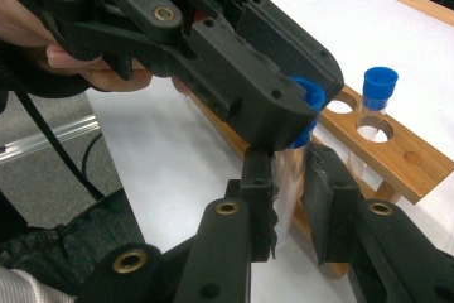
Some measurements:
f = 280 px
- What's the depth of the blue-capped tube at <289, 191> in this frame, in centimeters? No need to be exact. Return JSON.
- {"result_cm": 9}
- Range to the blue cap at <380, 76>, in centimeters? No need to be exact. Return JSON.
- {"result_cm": 14}
